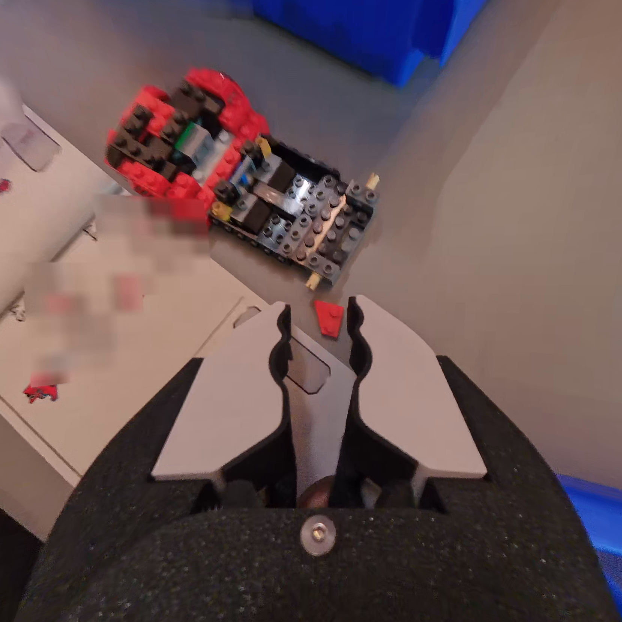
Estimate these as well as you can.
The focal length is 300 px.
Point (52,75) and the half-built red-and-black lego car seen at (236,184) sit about 140 mm from each other.
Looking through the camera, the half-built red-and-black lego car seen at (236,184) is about 156 mm away.
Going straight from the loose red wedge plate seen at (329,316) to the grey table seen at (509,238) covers 103 mm.
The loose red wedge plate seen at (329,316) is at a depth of 152 mm.
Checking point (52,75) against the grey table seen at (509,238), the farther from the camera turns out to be point (52,75).
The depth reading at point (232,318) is 156 mm.
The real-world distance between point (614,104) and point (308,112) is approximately 168 mm.
